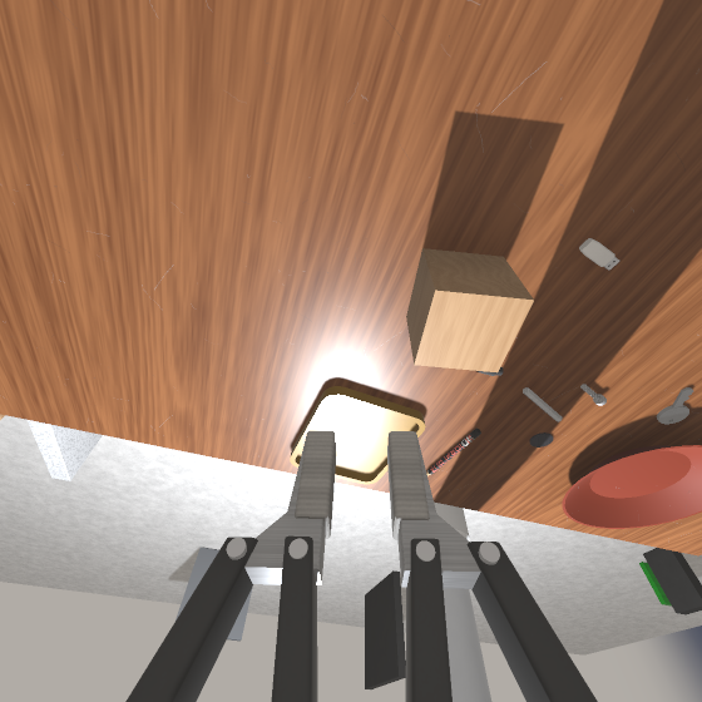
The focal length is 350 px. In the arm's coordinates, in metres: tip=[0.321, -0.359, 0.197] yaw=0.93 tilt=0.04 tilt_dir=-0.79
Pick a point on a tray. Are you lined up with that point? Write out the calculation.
Tray: at (359, 431)
Spot straight below the gripper: (363, 250)
Offset right in the image ≈ -0.003 m
Offset up in the image ≈ -0.197 m
Image right, in the arm's axes = (cos(yaw), sin(yaw)) = (cos(0.93), sin(0.93)) = (0.598, 0.802)
Image up, in the arm's axes = (-sin(yaw), cos(yaw)) = (-0.802, 0.598)
Move = offset right × image right + offset up × image up = -0.003 × (0.598, 0.802) + (-0.197) × (-0.802, 0.598) = (0.156, -0.120) m
Goal = tip + move = (0.321, -0.359) + (0.156, -0.120) = (0.477, -0.479) m
Distance to move = √(0.156² + (-0.120)²) = 0.197 m
Lined up (within 0.02 m)? 0.197 ≥ 0.02, so no
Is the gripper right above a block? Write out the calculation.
Block: at (465, 310)
Spot straight below the gripper: (363, 250)
Offset right in the image ≈ 0.059 m
Offset up in the image ≈ -0.012 m
Image right, in the arm's axes = (cos(yaw), sin(yaw)) = (cos(0.93), sin(0.93)) = (0.598, 0.802)
Image up, in the arm's axes = (-sin(yaw), cos(yaw)) = (-0.802, 0.598)
Move = offset right × image right + offset up × image up = 0.059 × (0.598, 0.802) + (-0.012) × (-0.802, 0.598) = (0.045, 0.040) m
Goal = tip + move = (0.321, -0.359) + (0.045, 0.040) = (0.366, -0.319) m
Distance to move = √(0.045² + 0.040²) = 0.060 m
Lined up (within 0.02 m)? 0.060 ≥ 0.02, so no
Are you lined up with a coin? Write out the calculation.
Coin: at (540, 439)
Spot straight below the gripper: (363, 250)
Offset right in the image ≈ 0.186 m
Offset up in the image ≈ -0.207 m
Image right, in the arm's axes = (cos(yaw), sin(yaw)) = (cos(0.93), sin(0.93)) = (0.598, 0.802)
Image up, in the arm's axes = (-sin(yaw), cos(yaw)) = (-0.802, 0.598)
Move = offset right × image right + offset up × image up = 0.186 × (0.598, 0.802) + (-0.207) × (-0.802, 0.598) = (0.277, 0.025) m
Goal = tip + move = (0.321, -0.359) + (0.277, 0.025) = (0.598, -0.334) m
Distance to move = √(0.277² + 0.025²) = 0.278 m
Lined up (within 0.02 m)? 0.278 ≥ 0.02, so no
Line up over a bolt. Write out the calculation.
Bolt: at (594, 395)
Spot straight below the gripper: (363, 250)
Offset right in the image ≈ 0.208 m
Offset up in the image ≈ -0.134 m
Image right, in the arm's axes = (cos(yaw), sin(yaw)) = (cos(0.93), sin(0.93)) = (0.598, 0.802)
Image up, in the arm's axes = (-sin(yaw), cos(yaw)) = (-0.802, 0.598)
Move = offset right × image right + offset up × image up = 0.208 × (0.598, 0.802) + (-0.134) × (-0.802, 0.598) = (0.232, 0.087) m
Goal = tip + move = (0.321, -0.359) + (0.232, 0.087) = (0.553, -0.272) m
Distance to move = √(0.232² + 0.087²) = 0.248 m
Lined up before moving (within 0.02 m)? 0.248 ≥ 0.02, so no
